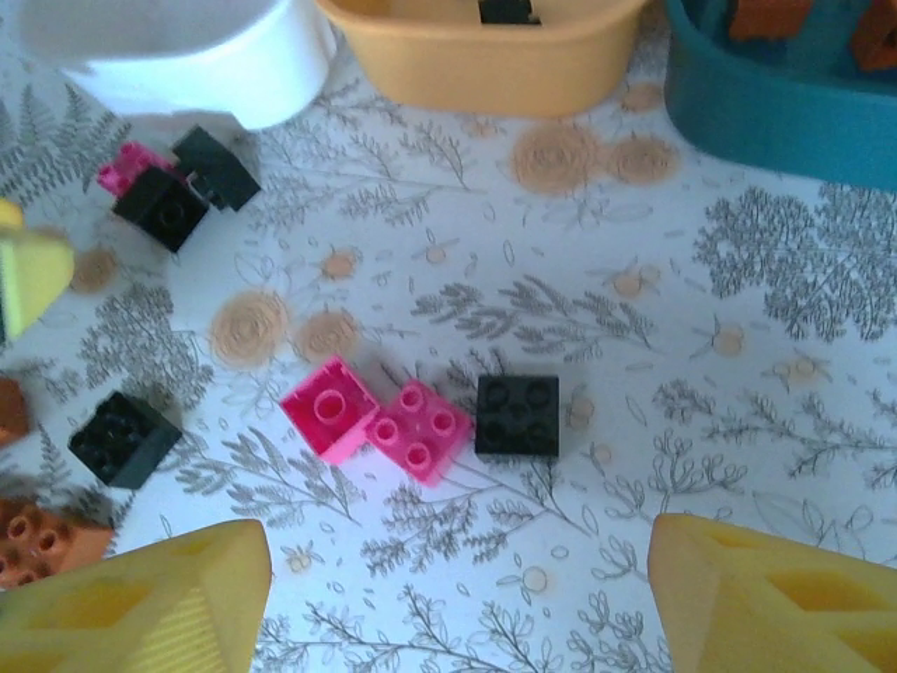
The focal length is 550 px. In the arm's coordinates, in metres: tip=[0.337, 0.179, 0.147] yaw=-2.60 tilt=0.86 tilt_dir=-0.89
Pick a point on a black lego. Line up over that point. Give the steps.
Black lego: at (517, 415)
Spot straight below the gripper: (513, 560)
Gap right in the image ≈ 0.006 m
Gap up in the image ≈ 0.051 m
Image right, in the arm's axes = (cos(yaw), sin(yaw)) = (cos(-2.60), sin(-2.60)) = (-0.857, -0.516)
Image up, in the arm's axes = (-sin(yaw), cos(yaw)) = (0.516, -0.857)
Move = gap right × image right + gap up × image up = 0.006 × (-0.857, -0.516) + 0.051 × (0.516, -0.857) = (0.021, -0.047) m
New position = tip + move = (0.337, 0.179) + (0.021, -0.047) = (0.358, 0.132) m
Length of the move = √(0.021² + (-0.047)²) = 0.051 m
Lined up already (within 0.02 m)? 0.051 ≥ 0.02, so no
